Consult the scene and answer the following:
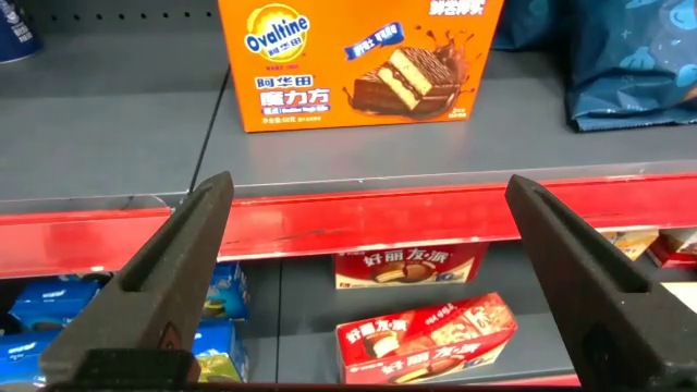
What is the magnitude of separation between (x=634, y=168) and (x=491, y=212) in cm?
10.7

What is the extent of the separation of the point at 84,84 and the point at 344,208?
28.8 centimetres

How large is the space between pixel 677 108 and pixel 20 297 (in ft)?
2.535

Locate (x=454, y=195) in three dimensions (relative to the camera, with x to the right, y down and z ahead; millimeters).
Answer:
(73, 0, 243)

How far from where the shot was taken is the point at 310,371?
539mm

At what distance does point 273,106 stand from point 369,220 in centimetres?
10.8

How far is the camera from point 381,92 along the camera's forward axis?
0.879ft

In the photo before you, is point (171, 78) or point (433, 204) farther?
point (171, 78)

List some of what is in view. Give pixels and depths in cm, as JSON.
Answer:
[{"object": "orange box", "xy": [359, 60], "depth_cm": 24.7}, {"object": "shelf", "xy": [130, 130], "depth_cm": 28.0}]

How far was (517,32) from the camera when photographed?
399mm

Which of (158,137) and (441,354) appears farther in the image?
(441,354)

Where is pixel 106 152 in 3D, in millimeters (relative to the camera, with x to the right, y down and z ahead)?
(-178, -31, 259)

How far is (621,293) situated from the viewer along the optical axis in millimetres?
75

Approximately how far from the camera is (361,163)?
0.256 m

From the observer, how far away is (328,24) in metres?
0.225

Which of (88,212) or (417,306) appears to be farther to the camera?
(417,306)

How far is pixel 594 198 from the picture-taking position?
0.253 m

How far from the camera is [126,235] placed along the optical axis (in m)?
0.227
